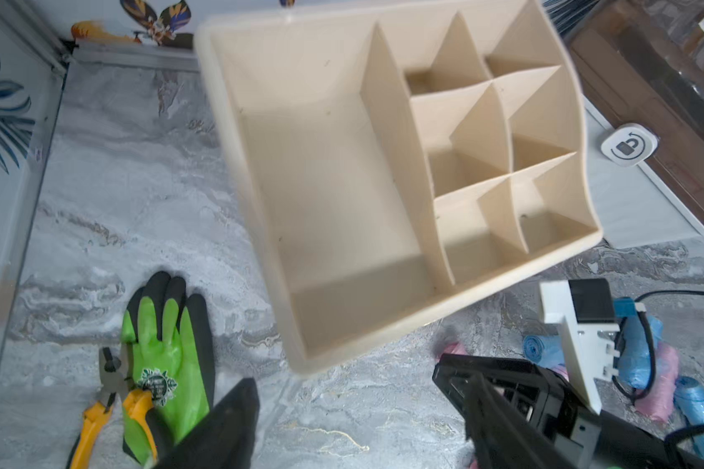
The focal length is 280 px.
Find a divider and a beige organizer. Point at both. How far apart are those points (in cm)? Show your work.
Divider: pixel (385, 96), depth ≈ 16.7 cm
Beige organizer: pixel (399, 120), depth ≈ 16.0 cm
Difference in the image plane ≈ 1.8 cm
Depth difference = 16.7 − 16.0 = 0.7 cm
Distance = √(difference in the image plane² + depth difference²) = √(1.8² + 0.7²) = 1.9 cm
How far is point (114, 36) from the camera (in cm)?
43.0
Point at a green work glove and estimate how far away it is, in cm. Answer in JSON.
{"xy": [166, 335], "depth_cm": 32.3}
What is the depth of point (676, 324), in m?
0.482
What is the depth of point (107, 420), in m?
0.308
